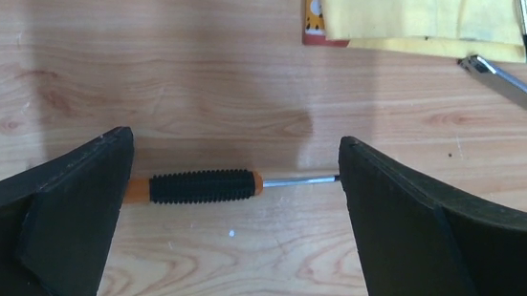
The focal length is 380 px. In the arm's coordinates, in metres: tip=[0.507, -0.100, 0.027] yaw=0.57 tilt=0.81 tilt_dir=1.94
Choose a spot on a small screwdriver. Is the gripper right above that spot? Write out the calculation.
Small screwdriver: pixel (225, 184)
Going straight down, the gripper lands at: (227, 133)
Offset right in the picture ≈ -0.002 m
Offset up in the picture ≈ -0.020 m
Picture right, in the arm's axes = (cos(yaw), sin(yaw)) = (cos(0.57), sin(0.57)) = (0.842, 0.540)
Picture up, in the arm's axes = (-sin(yaw), cos(yaw)) = (-0.540, 0.842)
Move = offset right * picture right + offset up * picture up = -0.002 * (0.842, 0.540) + (-0.020) * (-0.540, 0.842) = (0.009, -0.018) m
New position = tip + move = (0.507, -0.100) + (0.009, -0.018) = (0.516, -0.118) m
Length of the move = sqrt(0.009^2 + (-0.018)^2) = 0.02012 m
Lined up (within 0.02 m)? 0.02012 >= 0.02, so no
